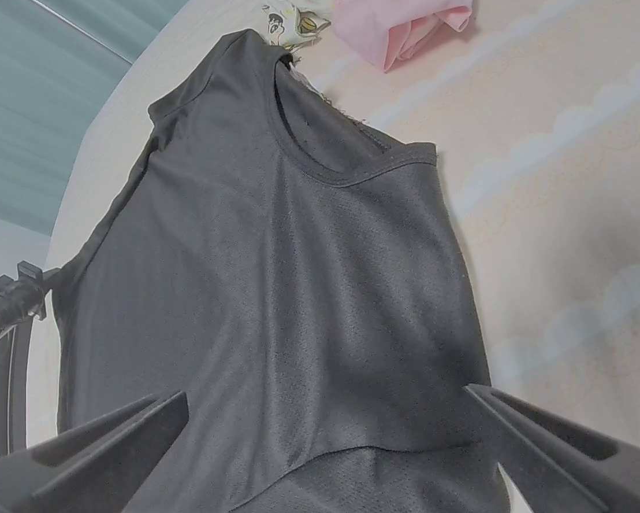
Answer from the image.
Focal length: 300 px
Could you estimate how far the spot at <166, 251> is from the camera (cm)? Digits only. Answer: 26.4
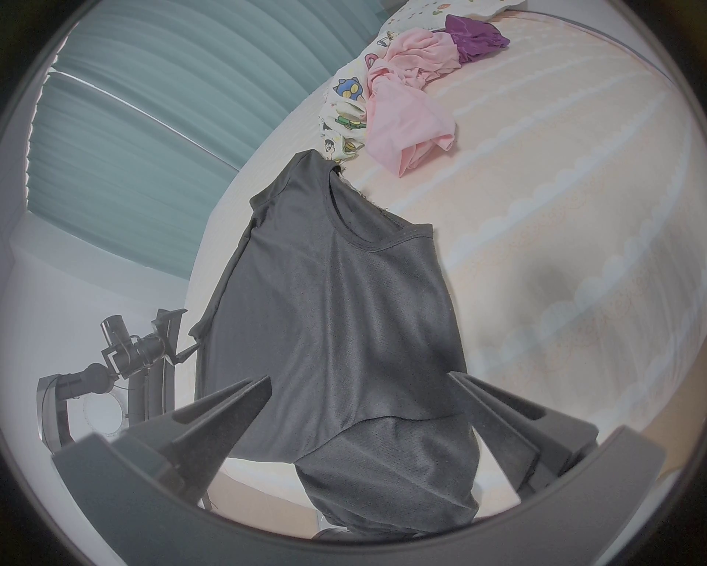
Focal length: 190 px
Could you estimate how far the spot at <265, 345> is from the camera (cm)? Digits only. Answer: 22.9
